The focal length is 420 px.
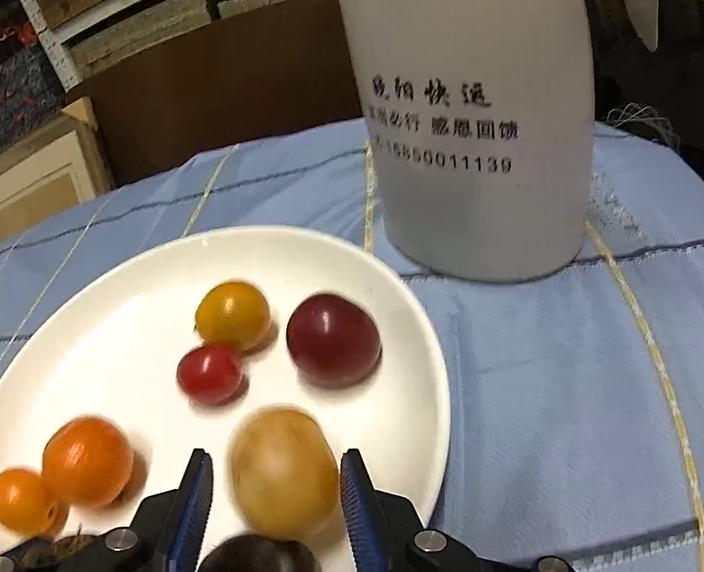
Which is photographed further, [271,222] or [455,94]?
[271,222]

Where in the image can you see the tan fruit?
[285, 481]

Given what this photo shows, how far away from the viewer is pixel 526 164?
185 mm

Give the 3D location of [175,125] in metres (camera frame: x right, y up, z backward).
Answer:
(-0.417, 0.417, -0.937)

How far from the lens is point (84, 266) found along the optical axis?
1.127 feet

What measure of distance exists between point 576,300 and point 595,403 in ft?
0.220

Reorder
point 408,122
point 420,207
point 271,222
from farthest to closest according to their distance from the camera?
point 271,222 → point 420,207 → point 408,122

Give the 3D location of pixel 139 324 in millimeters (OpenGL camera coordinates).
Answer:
(-133, -21, -241)

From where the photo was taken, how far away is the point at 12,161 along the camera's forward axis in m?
0.906

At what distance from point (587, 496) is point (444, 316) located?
0.117 metres

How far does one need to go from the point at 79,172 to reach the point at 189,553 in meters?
1.149

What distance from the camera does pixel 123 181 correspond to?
1.001 m

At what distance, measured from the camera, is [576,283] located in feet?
0.732

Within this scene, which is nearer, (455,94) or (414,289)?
(455,94)

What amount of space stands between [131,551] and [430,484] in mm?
89

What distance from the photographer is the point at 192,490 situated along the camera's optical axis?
0.288 feet

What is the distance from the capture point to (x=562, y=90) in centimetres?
16.6

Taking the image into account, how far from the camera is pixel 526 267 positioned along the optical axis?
224mm
